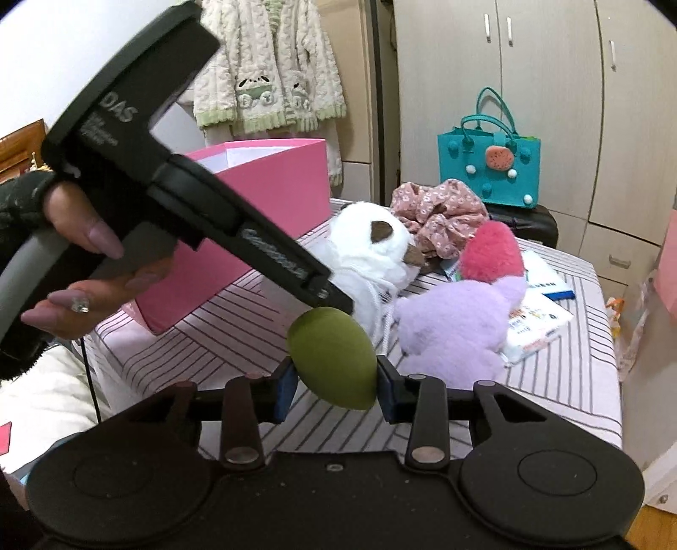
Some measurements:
<question>The white plush at (367, 249) and the point at (441, 69): distance? In mm, please. A rough figure will do.</question>
<answer>916 mm</answer>
<question>distance camera the white plush at (367, 249)
In mm, please. A rough figure will do.</question>
<answer>228 mm</answer>
<question>Estimate how far from the lens the point at (259, 353) is. In mm, please. A rough figure will do.</question>
<answer>217 mm</answer>
<question>For my depth test, please say which of the point at (351, 184) and the green egg-shaped sponge at (332, 358) is the farther object.</question>
<answer>the point at (351, 184)</answer>
<question>How far is the point at (434, 138) from me, looking through this camera? In mm, please. A rough figure will do.</question>
<answer>915 mm</answer>
<question>How far is the point at (425, 336) from me, looking through this camera? In mm, please. A rough figure will do.</question>
<answer>180 mm</answer>
